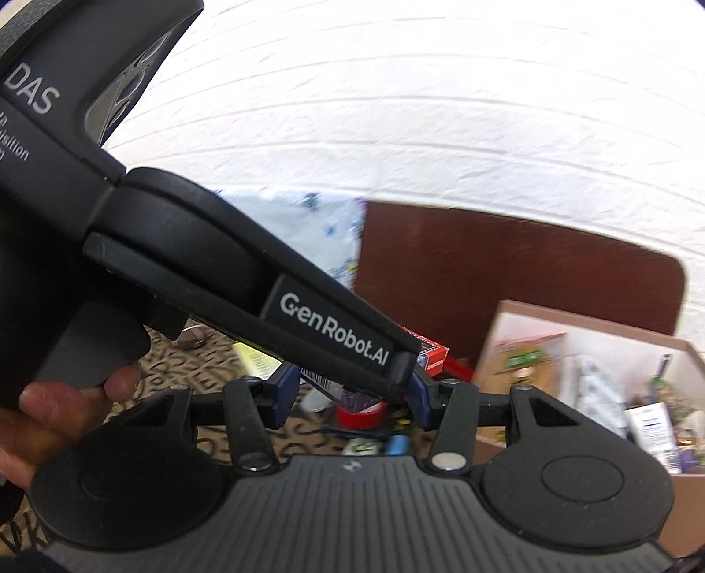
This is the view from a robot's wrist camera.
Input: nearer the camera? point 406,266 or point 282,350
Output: point 282,350
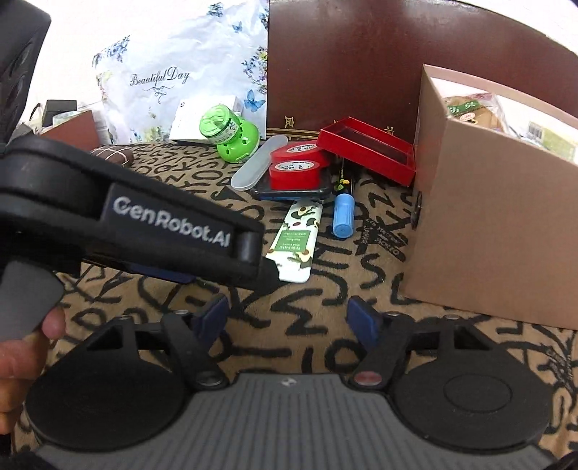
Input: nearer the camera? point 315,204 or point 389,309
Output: point 389,309
